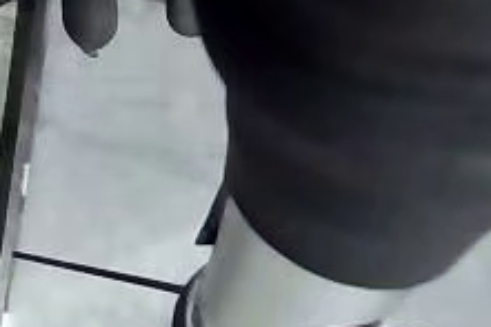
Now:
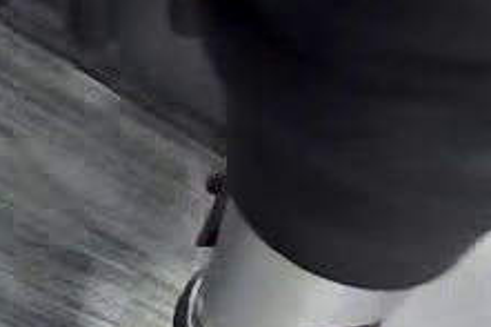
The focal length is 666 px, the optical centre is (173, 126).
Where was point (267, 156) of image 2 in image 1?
on the gripper
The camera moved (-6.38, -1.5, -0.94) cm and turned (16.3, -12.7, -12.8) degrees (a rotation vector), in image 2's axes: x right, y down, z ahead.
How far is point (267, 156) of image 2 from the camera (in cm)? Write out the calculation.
Same point in image 1: it moves with the camera, so can't triangulate
Estimated depth ≈ 7.6 cm
